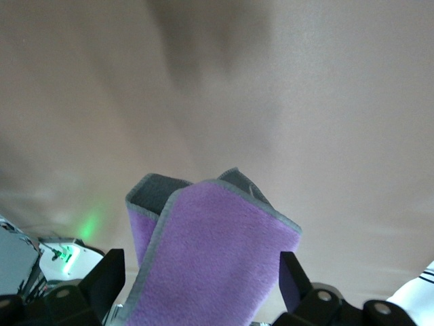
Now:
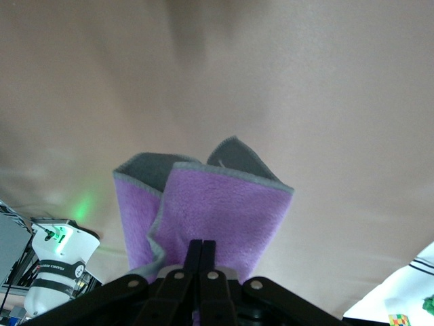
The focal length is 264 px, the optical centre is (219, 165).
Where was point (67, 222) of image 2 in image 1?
[74, 241]
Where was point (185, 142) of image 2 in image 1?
[189, 163]
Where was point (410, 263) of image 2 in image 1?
[420, 275]
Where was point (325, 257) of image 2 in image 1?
[333, 270]
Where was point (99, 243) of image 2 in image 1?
hidden
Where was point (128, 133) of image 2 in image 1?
[133, 155]
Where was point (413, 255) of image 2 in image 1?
[422, 266]
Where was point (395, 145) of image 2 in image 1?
[397, 160]
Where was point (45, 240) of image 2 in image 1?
[52, 259]
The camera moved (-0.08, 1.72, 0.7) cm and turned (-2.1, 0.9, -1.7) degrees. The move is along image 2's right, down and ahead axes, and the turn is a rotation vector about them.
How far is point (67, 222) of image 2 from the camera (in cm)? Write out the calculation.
In image 1: (74, 241)
Lens distortion: small
Corrected for the turn = (74, 241) rotated by (2.1, -0.9, 1.7) degrees = (68, 227)
Parallax in y = 227 − 222 = 5 px, too small to triangulate
Estimated depth ≈ 77.2 cm
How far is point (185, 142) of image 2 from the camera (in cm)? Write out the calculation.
In image 1: (189, 163)
Lens distortion: small
Corrected for the turn = (189, 163) rotated by (2.1, -0.9, 1.7) degrees = (185, 152)
Parallax in y = 152 − 142 = 10 px
Pixels from centre = 152 − 165 = -13 px
Depth = (focal length × move down − pixels from centre × move ahead) ÷ parallax = (264 × 1.72 − (-13) × 0.7) ÷ 10 = (454.08 − (-9.1)) ÷ 10 = 463.18 ÷ 10 = 46.3 cm
